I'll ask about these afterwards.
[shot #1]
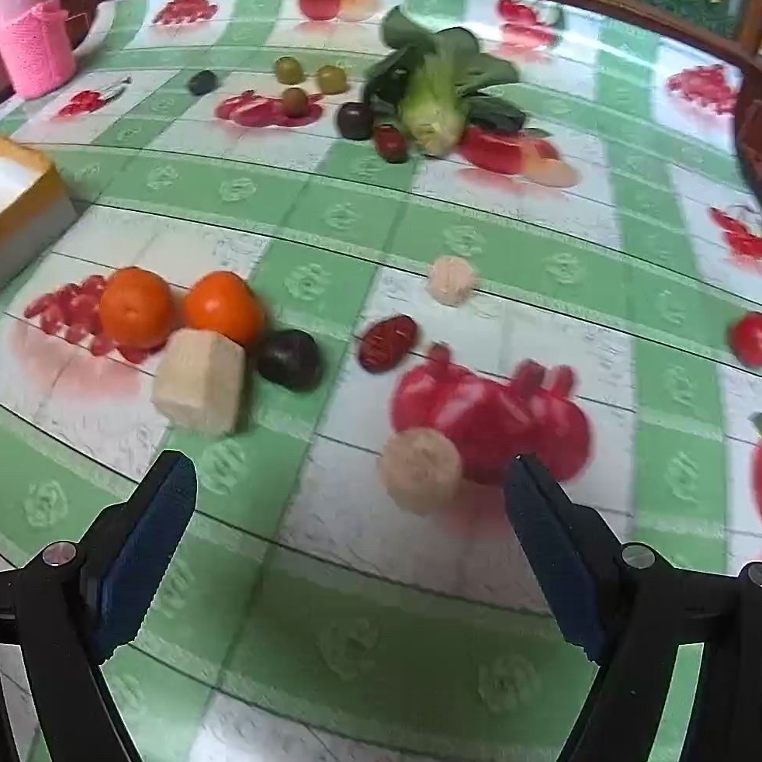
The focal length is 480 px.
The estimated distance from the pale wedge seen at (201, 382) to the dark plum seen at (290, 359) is 1.4 in.
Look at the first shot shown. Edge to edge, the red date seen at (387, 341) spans 0.8 in.
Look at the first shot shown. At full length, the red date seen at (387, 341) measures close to 1.1 in.
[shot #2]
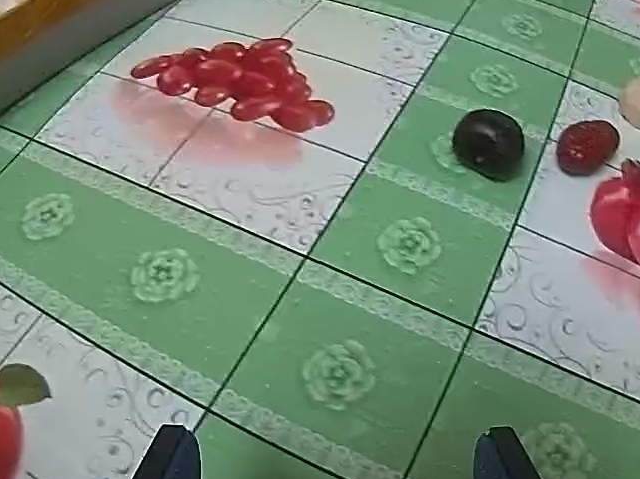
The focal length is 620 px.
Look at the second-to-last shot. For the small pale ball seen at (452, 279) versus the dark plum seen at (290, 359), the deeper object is the small pale ball.
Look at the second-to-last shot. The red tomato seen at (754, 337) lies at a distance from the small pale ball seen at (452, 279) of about 6.8 in.
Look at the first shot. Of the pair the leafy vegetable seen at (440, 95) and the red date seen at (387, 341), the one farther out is the leafy vegetable.
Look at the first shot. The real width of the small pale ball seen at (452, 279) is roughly 0.9 in.
